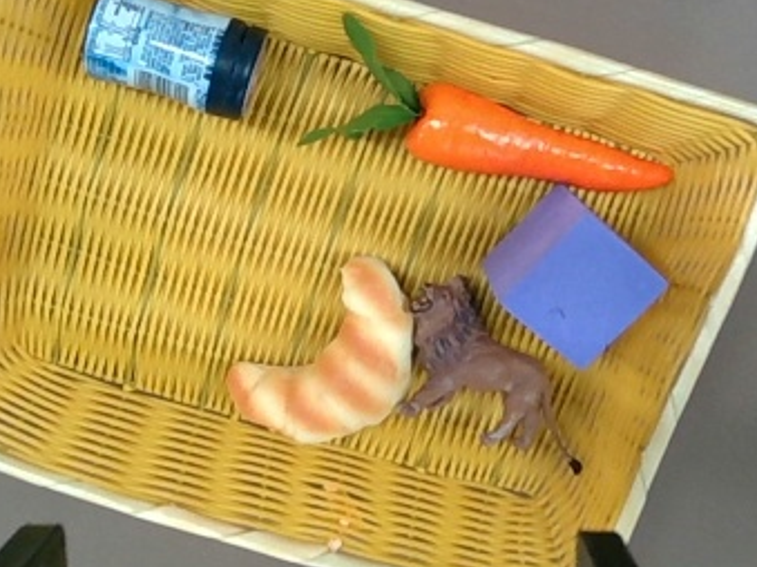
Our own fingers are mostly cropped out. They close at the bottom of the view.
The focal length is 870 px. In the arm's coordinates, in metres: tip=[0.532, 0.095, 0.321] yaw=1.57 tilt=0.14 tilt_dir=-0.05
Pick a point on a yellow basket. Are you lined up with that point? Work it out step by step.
Yellow basket: at (126, 244)
Going straight down, the gripper lands at: (366, 200)
Gap right in the image ≈ -0.133 m
Gap up in the image ≈ -0.023 m
Image right, in the arm's axes = (cos(yaw), sin(yaw)) = (cos(1.57), sin(1.57)) = (0.001, 1.000)
Image up, in the arm's axes = (-sin(yaw), cos(yaw)) = (-1.000, 0.001)
Move = gap right × image right + gap up × image up = -0.133 × (0.001, 1.000) + (-0.023) × (-1.000, 0.001) = (0.023, -0.133) m
New position = tip + move = (0.532, 0.095) + (0.023, -0.133) = (0.555, -0.038) m
Distance to move = √(0.023² + (-0.133)²) = 0.135 m
Lined up (within 0.02 m)? 0.135 ≥ 0.02, so no
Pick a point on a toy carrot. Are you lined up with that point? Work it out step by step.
Toy carrot: at (467, 132)
Going straight down, the gripper lands at: (366, 200)
Gap right in the image ≈ 0.052 m
Gap up in the image ≈ 0.041 m
Image right, in the arm's axes = (cos(yaw), sin(yaw)) = (cos(1.57), sin(1.57)) = (0.001, 1.000)
Image up, in the arm's axes = (-sin(yaw), cos(yaw)) = (-1.000, 0.001)
Move = gap right × image right + gap up × image up = 0.052 × (0.001, 1.000) + 0.041 × (-1.000, 0.001) = (-0.041, 0.052) m
New position = tip + move = (0.532, 0.095) + (-0.041, 0.052) = (0.491, 0.147) m
Distance to move = √((-0.041)² + 0.052²) = 0.066 m
Lined up (within 0.02 m)? 0.066 ≥ 0.02, so no
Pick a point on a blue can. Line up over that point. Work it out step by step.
Blue can: at (186, 54)
Going straight down, the gripper lands at: (366, 200)
Gap right in the image ≈ -0.080 m
Gap up in the image ≈ 0.082 m
Image right, in the arm's axes = (cos(yaw), sin(yaw)) = (cos(1.57), sin(1.57)) = (0.001, 1.000)
Image up, in the arm's axes = (-sin(yaw), cos(yaw)) = (-1.000, 0.001)
Move = gap right × image right + gap up × image up = -0.080 × (0.001, 1.000) + 0.082 × (-1.000, 0.001) = (-0.082, -0.080) m
New position = tip + move = (0.532, 0.095) + (-0.082, -0.080) = (0.450, 0.015) m
Distance to move = √((-0.082)² + (-0.080)²) = 0.115 m
Already lined up (within 0.02 m)? 0.115 ≥ 0.02, so no
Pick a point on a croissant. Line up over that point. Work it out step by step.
Croissant: at (329, 398)
Going straight down, the gripper lands at: (366, 200)
Gap right in the image ≈ -0.020 m
Gap up in the image ≈ -0.101 m
Image right, in the arm's axes = (cos(yaw), sin(yaw)) = (cos(1.57), sin(1.57)) = (0.001, 1.000)
Image up, in the arm's axes = (-sin(yaw), cos(yaw)) = (-1.000, 0.001)
Move = gap right × image right + gap up × image up = -0.020 × (0.001, 1.000) + (-0.101) × (-1.000, 0.001) = (0.101, -0.020) m
New position = tip + move = (0.532, 0.095) + (0.101, -0.020) = (0.633, 0.075) m
Distance to move = √(0.101² + (-0.020)²) = 0.103 m
Already lined up (within 0.02 m)? 0.103 ≥ 0.02, so no
